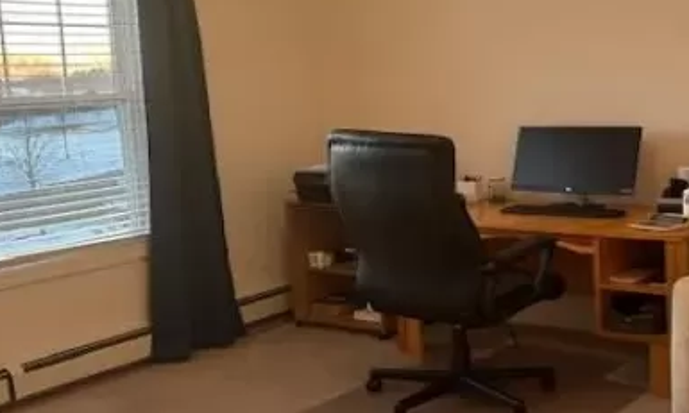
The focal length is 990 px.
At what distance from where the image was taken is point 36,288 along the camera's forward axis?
407 cm

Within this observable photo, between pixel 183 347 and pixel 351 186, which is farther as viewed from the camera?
pixel 183 347

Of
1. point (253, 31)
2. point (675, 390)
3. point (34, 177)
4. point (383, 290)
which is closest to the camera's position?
point (675, 390)

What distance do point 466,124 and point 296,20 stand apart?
1084 mm

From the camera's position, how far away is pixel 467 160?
4.76 m

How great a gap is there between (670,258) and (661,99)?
92cm

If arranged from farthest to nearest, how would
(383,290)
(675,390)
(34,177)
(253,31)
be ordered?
(253,31), (34,177), (383,290), (675,390)

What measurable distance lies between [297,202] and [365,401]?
1337 millimetres

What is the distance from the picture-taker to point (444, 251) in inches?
129

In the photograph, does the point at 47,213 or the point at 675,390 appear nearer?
the point at 675,390

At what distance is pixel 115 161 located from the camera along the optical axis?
4.41 meters

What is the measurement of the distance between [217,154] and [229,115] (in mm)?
204

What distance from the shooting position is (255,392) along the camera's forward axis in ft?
12.9

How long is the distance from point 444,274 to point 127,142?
70.4 inches

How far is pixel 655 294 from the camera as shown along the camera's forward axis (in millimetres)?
3576

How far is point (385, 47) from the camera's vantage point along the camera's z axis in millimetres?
4961

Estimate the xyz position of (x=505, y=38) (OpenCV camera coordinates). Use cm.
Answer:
(75, -78, 453)

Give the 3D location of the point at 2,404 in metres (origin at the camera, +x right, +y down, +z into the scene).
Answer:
(-1.31, 0.76, 3.93)

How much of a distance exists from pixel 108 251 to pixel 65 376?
54 centimetres

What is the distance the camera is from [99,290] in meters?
4.30

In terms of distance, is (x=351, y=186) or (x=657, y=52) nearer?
(x=351, y=186)

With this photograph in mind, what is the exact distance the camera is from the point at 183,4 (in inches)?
174

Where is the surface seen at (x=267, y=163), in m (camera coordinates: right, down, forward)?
(-0.38, -0.22, 5.03)
